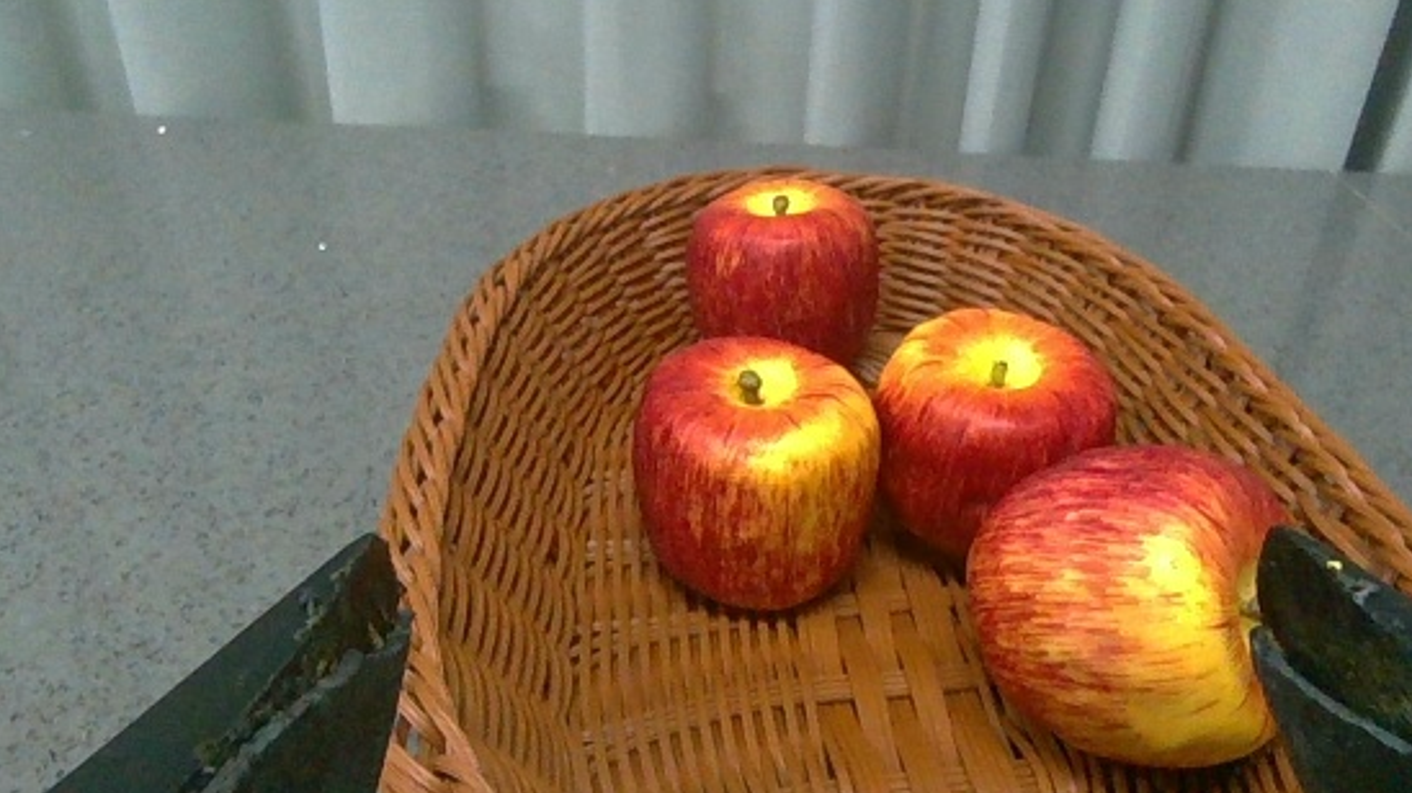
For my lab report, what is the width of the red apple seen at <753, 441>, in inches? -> 2.5
